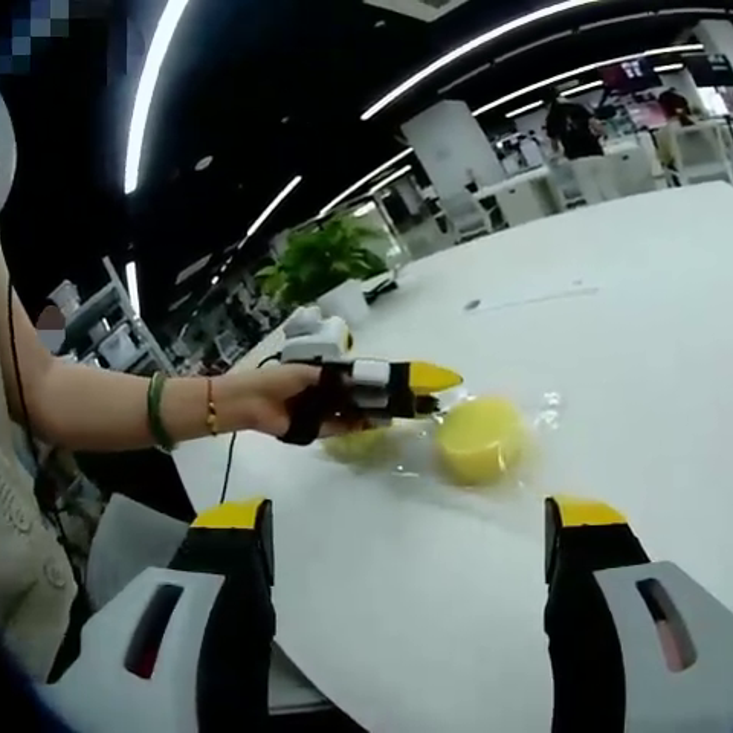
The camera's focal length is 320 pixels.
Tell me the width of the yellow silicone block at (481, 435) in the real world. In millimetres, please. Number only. 74
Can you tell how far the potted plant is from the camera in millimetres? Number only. 818
